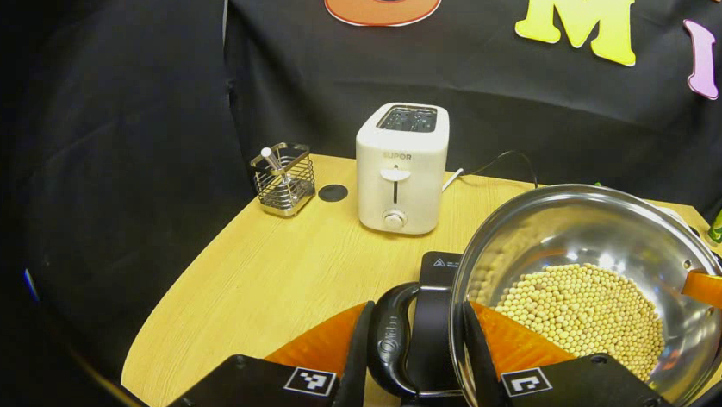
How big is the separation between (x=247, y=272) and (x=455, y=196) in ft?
1.243

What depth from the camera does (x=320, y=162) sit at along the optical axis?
61.8cm

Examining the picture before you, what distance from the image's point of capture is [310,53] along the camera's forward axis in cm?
53.5

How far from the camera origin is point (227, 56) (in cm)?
54.0

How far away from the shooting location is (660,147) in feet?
1.253

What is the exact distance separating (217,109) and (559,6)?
0.855m

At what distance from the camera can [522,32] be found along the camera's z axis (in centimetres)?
40.8

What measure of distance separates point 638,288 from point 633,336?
0.208 feet

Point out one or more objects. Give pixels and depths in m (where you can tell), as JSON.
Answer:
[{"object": "small wire basket", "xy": [289, 165]}, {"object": "pot", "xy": [593, 279], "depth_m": 0.170}, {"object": "light wooden table", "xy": [266, 279], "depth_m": 0.326}, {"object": "white two-slot toaster", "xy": [401, 166], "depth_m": 0.326}, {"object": "flat black induction cooktop", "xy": [438, 287]}]

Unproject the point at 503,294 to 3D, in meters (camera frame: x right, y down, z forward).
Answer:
(0.105, 0.083, 0.181)

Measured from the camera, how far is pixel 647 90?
1.092 feet

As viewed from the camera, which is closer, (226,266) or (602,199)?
(602,199)

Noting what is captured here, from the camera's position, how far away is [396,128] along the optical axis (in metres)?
0.348

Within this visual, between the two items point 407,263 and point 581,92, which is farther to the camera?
point 581,92

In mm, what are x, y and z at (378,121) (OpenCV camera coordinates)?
(22, -134, 379)

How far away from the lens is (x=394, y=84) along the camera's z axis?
545mm

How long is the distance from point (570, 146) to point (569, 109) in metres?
0.106

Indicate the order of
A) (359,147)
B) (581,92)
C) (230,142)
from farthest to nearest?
(230,142), (581,92), (359,147)
